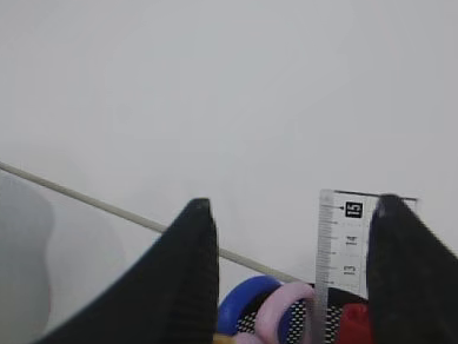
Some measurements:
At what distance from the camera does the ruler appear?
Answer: 17.0 cm.
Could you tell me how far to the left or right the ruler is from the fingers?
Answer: 1.7 cm to the right.
